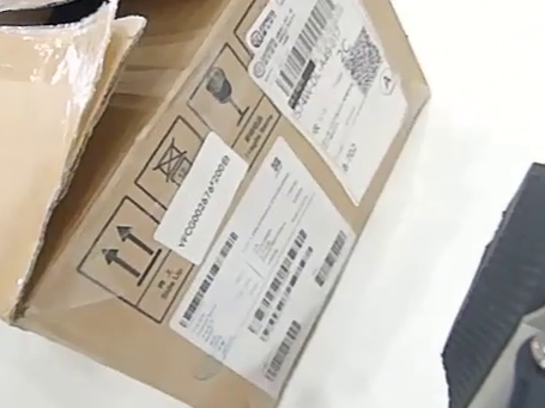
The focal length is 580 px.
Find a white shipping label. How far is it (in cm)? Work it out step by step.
Pixel: (253, 304)
Edge pixels: (220, 361), (321, 189)
Span in pixels = √((321 − 220)² + (361 − 189)²) = 199 px
Actual span ≈ 9.6 cm
Distance = focal length × actual span / span in pixels = 580 × 9.6 / 199 = 28.0 cm
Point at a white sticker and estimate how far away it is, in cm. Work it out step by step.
Pixel: (194, 217)
Edge pixels: (176, 251), (229, 148)
Span in pixels = √((229 − 176)² + (251 − 148)²) = 116 px
Actual span ≈ 4.8 cm
Distance = focal length × actual span / span in pixels = 580 × 4.8 / 116 = 24.0 cm
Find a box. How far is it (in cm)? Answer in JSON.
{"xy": [151, 125], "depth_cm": 22.1}
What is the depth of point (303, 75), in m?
0.275
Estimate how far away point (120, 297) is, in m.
0.225
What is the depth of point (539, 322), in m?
0.080
